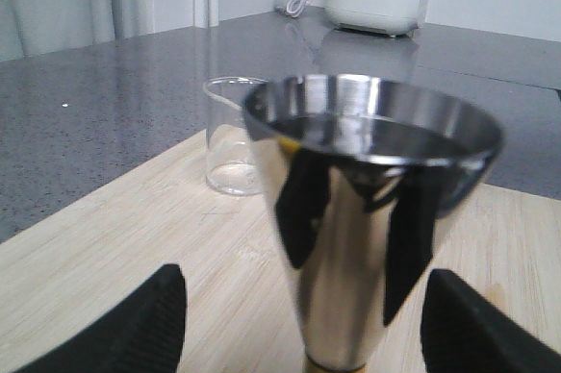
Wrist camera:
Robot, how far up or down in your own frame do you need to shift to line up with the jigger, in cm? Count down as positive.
-4.8
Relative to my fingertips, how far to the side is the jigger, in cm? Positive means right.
0.9
